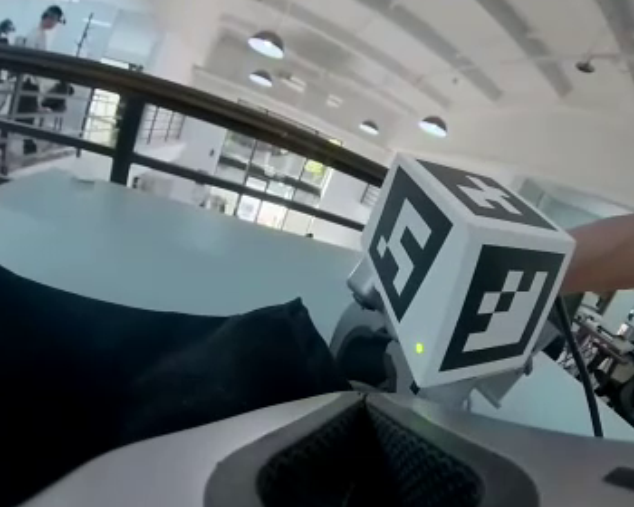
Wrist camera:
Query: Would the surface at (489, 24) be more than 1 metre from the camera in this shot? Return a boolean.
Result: True
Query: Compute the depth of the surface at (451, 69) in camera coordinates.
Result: Its depth is about 4.19 metres.
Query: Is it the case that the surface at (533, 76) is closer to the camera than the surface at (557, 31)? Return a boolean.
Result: False
